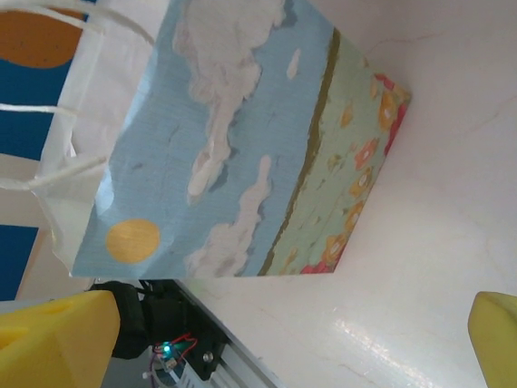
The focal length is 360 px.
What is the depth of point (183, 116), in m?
0.197
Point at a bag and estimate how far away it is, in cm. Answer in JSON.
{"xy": [252, 134], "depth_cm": 23.3}
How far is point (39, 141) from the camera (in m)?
0.600
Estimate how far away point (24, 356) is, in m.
0.064
